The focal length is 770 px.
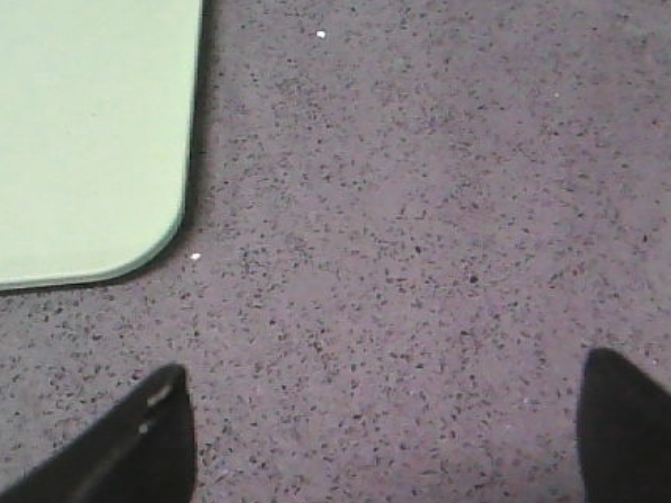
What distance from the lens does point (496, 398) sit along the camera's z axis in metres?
0.286

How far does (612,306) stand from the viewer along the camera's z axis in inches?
11.83

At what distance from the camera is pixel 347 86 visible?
0.379 meters

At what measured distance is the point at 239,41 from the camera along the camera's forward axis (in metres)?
0.404

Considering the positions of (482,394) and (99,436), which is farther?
(482,394)

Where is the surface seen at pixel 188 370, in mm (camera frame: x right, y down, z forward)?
(-56, 46, 306)

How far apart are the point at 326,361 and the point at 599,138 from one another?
0.529 ft

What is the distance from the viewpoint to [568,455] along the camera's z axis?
0.894 feet

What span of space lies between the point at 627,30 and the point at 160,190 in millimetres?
243

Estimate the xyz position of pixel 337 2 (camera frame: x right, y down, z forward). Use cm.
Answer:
(0.1, -13.5, 41.3)

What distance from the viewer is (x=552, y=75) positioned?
1.209 ft

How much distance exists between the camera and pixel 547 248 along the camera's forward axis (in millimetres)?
317

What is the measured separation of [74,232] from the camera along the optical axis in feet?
1.130

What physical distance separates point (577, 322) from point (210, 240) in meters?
0.156

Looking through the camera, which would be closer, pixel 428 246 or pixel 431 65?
pixel 428 246

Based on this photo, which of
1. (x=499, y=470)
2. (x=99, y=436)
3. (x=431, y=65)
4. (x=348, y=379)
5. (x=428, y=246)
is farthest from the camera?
(x=431, y=65)

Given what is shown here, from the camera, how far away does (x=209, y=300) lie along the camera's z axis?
322mm

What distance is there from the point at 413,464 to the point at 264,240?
11.4cm

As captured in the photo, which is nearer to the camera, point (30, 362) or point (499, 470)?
point (499, 470)

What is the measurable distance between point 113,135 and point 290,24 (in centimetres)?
11.0

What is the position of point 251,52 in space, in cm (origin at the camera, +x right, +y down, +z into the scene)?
(-4.3, -10.3, 39.9)

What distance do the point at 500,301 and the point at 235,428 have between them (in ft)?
0.369

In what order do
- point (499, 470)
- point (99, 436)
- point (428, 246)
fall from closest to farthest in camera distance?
point (99, 436)
point (499, 470)
point (428, 246)
